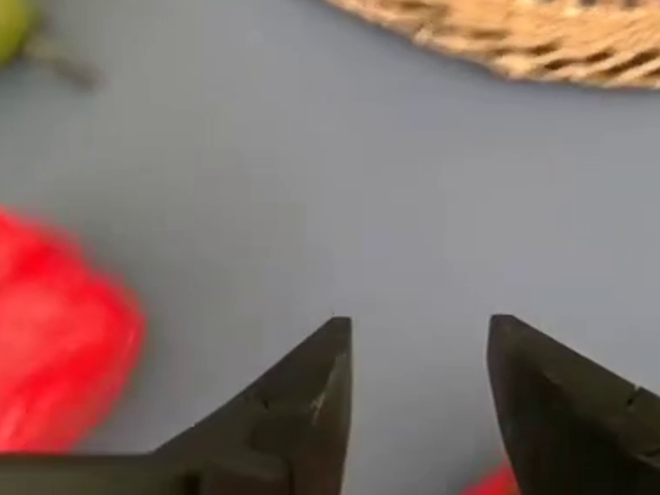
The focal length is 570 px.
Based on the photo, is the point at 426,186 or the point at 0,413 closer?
the point at 0,413

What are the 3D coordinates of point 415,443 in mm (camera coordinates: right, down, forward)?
(29, 67, 192)

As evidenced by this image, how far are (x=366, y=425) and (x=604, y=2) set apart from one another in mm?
174

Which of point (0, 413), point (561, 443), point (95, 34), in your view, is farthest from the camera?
point (95, 34)

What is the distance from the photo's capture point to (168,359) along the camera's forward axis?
18.4cm

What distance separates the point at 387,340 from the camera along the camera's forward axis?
192 mm

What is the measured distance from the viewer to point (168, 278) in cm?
18.5

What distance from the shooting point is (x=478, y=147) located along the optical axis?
197 millimetres

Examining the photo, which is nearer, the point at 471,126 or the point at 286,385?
the point at 286,385

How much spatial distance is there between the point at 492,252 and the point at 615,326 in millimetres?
54

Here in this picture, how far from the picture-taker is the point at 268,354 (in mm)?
188

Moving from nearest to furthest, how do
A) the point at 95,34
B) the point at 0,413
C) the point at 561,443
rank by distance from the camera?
the point at 561,443 < the point at 0,413 < the point at 95,34

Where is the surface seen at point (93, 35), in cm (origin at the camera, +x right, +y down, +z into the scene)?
(-7.6, -6.8, 18.5)

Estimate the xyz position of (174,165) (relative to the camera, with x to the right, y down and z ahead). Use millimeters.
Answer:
(-50, -27, 186)

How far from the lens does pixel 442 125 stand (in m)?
0.196

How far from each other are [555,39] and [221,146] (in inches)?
4.82

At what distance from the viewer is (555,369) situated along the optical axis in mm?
78

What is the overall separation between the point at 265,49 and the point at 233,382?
0.363 ft

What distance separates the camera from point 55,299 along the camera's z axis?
13.3 centimetres

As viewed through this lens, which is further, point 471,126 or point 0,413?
point 471,126

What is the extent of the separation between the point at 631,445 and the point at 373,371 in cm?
13.6

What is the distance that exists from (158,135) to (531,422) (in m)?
0.148

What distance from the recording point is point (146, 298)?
0.184 meters
